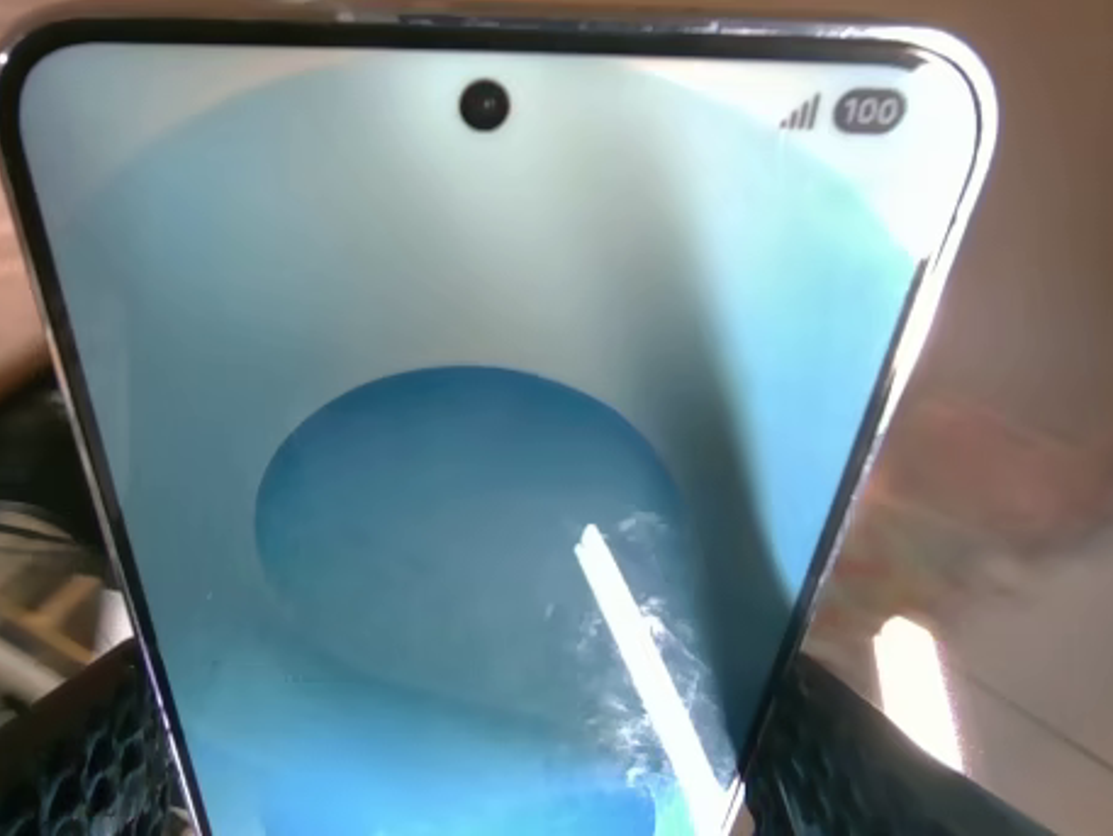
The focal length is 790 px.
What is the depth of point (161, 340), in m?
0.064
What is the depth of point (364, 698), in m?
0.084
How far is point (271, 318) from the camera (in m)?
0.062
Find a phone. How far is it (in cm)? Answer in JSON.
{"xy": [490, 266], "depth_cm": 6.0}
